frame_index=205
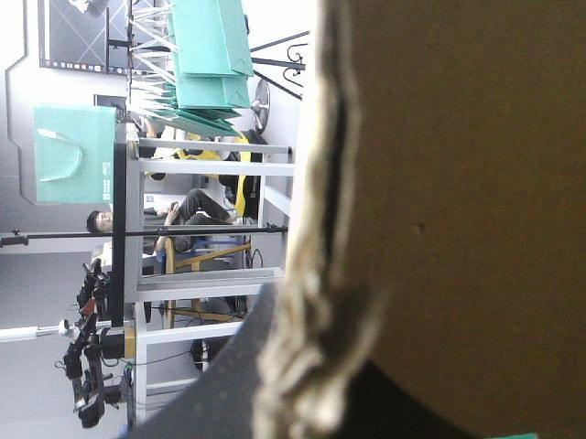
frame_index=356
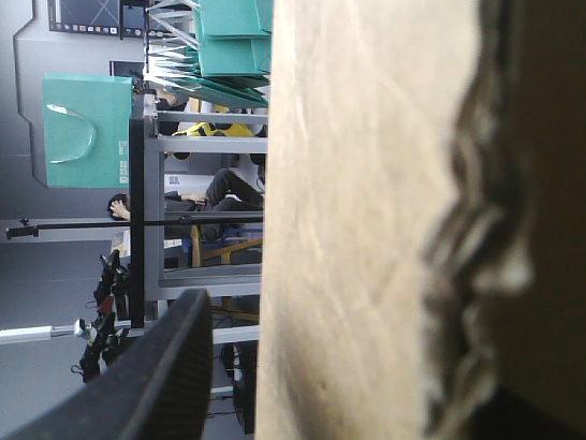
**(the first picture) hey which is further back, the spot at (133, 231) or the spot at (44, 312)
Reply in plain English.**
Comparing how far the spot at (133, 231) and the spot at (44, 312) are from the camera, the farther is the spot at (44, 312).

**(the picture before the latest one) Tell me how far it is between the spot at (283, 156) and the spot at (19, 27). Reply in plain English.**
The distance separating the spot at (283, 156) and the spot at (19, 27) is roughly 11.8 feet.

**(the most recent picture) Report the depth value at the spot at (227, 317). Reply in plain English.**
Seen from the camera, the spot at (227, 317) lies at a depth of 9.6 feet.

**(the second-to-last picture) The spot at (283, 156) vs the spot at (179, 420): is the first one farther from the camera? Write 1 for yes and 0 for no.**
1

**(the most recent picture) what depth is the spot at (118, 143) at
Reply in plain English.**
From the lens, the spot at (118, 143) is about 6.7 feet away.

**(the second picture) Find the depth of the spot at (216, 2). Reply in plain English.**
The estimated depth of the spot at (216, 2) from the camera is 5.9 feet.

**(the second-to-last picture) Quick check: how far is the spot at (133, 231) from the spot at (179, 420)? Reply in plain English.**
The vector from the spot at (133, 231) to the spot at (179, 420) has a length of 5.8 feet.

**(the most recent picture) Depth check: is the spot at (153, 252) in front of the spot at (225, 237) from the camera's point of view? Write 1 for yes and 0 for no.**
1

